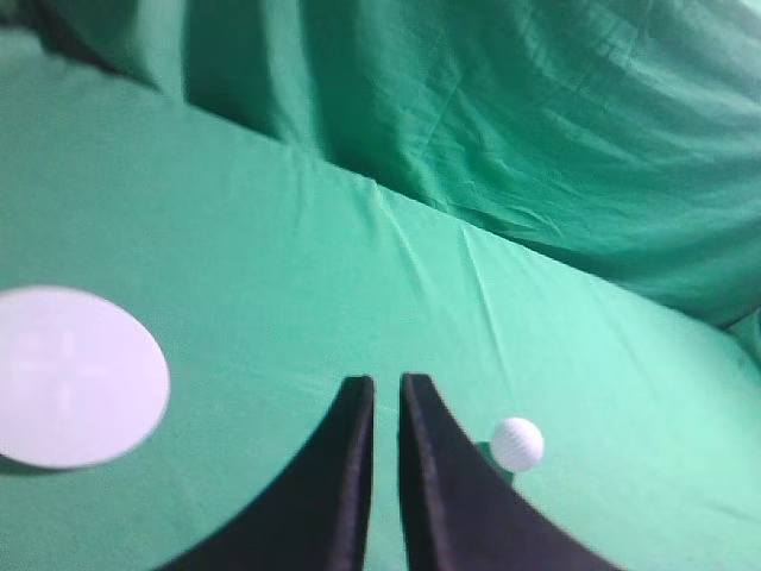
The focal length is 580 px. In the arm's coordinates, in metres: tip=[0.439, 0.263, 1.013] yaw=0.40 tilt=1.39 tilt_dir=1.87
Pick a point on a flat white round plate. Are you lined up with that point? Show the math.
Flat white round plate: pixel (75, 376)
Where the gripper would land if lowered straight down: below the picture
Offset right in the picture ~ -0.090 m
Offset up in the picture ~ 0.161 m
Picture right, in the arm's axes = (cos(yaw), sin(yaw)) = (cos(0.40), sin(0.40)) = (0.921, 0.389)
Picture up, in the arm's axes = (-sin(yaw), cos(yaw)) = (-0.389, 0.921)
Move = offset right * picture right + offset up * picture up = -0.090 * (0.921, 0.389) + 0.161 * (-0.389, 0.921) = (-0.146, 0.113) m
Goal = tip + move = (0.439, 0.263) + (-0.146, 0.113) = (0.293, 0.376) m
Length of the move = sqrt((-0.146)**2 + 0.113**2) = 0.185 m
Lined up (within 0.02 m)? 0.185 >= 0.02, so no
